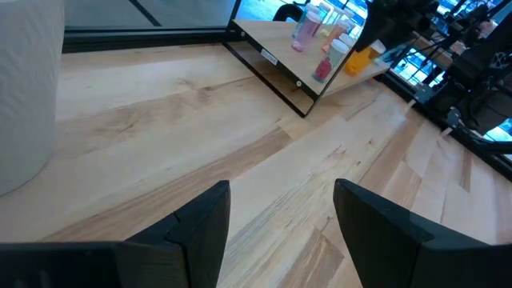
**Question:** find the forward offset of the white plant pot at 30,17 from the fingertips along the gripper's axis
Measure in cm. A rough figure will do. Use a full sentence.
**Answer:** The along-axis distance from the fingertips to the white plant pot at 30,17 works out to 3 cm.

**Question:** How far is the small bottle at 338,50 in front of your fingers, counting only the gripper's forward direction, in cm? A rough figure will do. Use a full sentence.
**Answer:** In the gripper's forward direction, the gap from the tips to the small bottle at 338,50 measures 30 cm.

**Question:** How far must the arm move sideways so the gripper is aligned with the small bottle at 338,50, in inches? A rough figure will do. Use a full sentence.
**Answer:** I need to move sideways to line up with the small bottle at 338,50, and the move is 4 in to the right.

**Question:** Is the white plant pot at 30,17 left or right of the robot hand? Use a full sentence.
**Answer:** To center on the white plant pot at 30,17, the arm must translate left.

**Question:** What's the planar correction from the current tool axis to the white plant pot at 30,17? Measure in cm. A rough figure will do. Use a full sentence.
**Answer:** To line the gripper up with the white plant pot at 30,17 in its own frame, it should move 11 cm to the left and 7 cm up.

